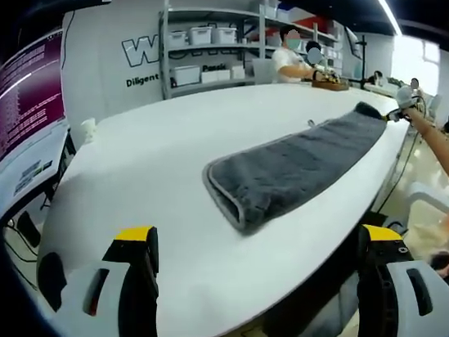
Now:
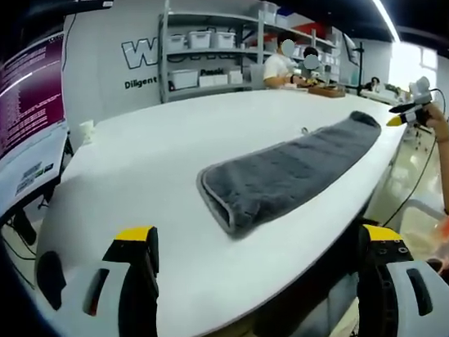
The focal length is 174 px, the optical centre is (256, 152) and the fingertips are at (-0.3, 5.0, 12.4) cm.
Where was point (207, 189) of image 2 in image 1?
[214, 183]
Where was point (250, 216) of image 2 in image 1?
[261, 210]
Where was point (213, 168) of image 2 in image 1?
[220, 162]
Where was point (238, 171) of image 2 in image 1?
[246, 164]
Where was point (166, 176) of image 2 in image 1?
[170, 171]
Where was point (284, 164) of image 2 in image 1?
[292, 157]
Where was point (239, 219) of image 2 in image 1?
[249, 214]
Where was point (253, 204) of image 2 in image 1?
[264, 197]
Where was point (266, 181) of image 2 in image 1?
[275, 173]
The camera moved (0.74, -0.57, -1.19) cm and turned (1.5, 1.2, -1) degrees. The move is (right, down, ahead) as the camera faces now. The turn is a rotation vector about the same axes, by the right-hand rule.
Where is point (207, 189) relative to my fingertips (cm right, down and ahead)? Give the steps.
In image 1: (214, 183)
Lens distortion: small
Corrected for the turn = (214, 183) rotated by (-1.5, -1.2, 1) degrees = (209, 187)
Shift in x = 209 − 207 = 2 px, too small to triangulate
Depth ≈ 27.1 cm
Right of the camera ≈ -8.1 cm
Down from the camera ≈ 6.0 cm
From the fingertips = (right, down, depth) − fingertips = (-8.1, 6.0, 27.1) − (-0.3, 5.0, 12.4) = (-7.8, 1.0, 14.7) cm
Between the fingers? no
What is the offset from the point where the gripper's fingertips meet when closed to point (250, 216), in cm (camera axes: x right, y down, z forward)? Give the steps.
In image 1: (261, 210)
Lens distortion: small
Corrected for the turn = (261, 210) rotated by (-1.5, -1.2, 1) degrees = (256, 215)
Shift in x = 256 − 250 = 6 px, too small to triangulate
Depth ≈ 20.4 cm
Right of the camera ≈ -0.7 cm
Down from the camera ≈ 7.8 cm
From the fingertips = (right, down, depth) − fingertips = (-0.7, 7.8, 20.4) − (-0.3, 5.0, 12.4) = (-0.4, 2.8, 8.0) cm
Between the fingers? no
